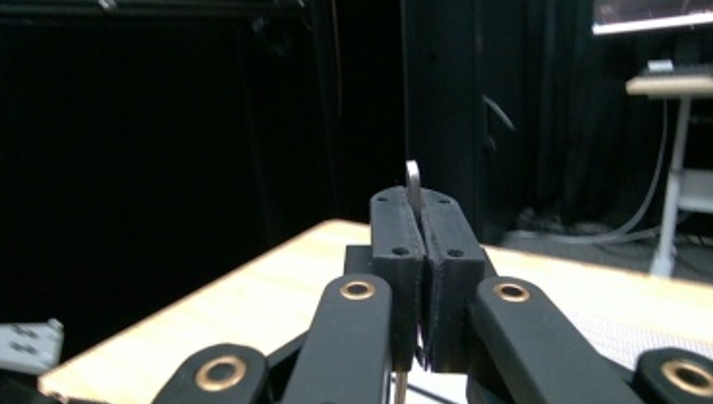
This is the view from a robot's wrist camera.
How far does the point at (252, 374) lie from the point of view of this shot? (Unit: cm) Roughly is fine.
around 5 cm
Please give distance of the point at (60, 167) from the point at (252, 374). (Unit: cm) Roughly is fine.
around 113 cm
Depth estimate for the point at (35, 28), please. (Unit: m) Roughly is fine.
around 0.90 m
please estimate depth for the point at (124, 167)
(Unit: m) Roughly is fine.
around 1.08 m
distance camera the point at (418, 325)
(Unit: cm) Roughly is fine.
around 8 cm
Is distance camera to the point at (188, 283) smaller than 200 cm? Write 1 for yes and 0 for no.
1
